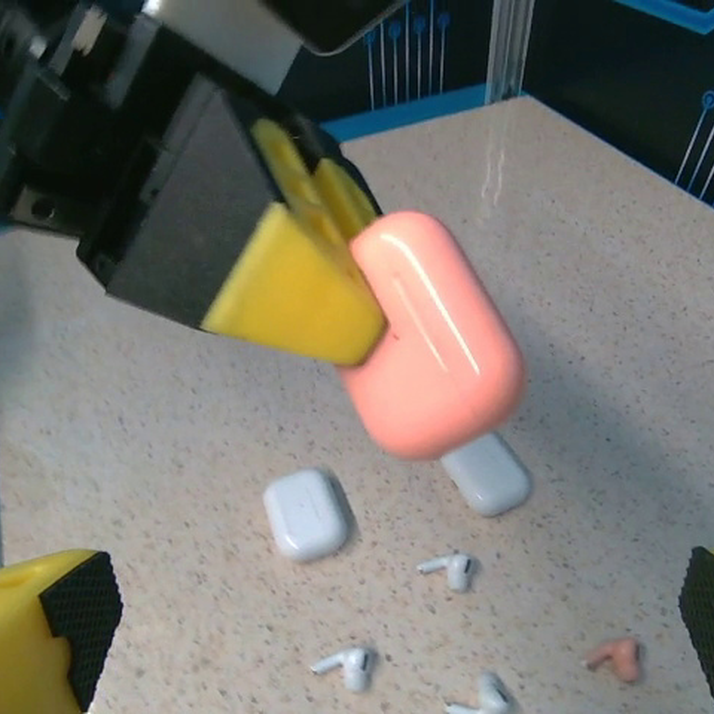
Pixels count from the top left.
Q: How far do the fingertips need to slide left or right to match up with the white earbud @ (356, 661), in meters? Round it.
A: left: 0.02 m
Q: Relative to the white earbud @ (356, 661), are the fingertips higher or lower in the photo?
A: higher
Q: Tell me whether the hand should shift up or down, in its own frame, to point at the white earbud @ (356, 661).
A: down
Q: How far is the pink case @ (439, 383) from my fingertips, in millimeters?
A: 53 mm
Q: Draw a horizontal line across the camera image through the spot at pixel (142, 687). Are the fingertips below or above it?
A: above
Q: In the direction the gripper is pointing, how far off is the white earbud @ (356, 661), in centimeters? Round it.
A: 14 cm
